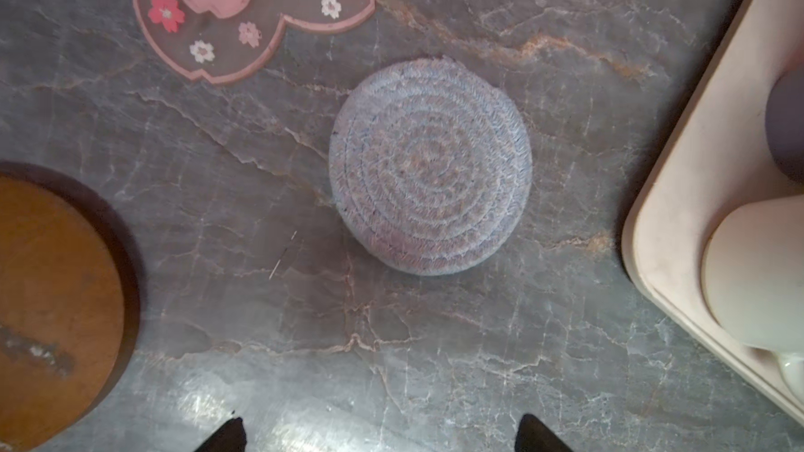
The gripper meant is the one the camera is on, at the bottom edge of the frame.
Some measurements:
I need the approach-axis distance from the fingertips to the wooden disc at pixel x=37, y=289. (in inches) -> 1.8 in
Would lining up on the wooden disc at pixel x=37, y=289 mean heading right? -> Nope
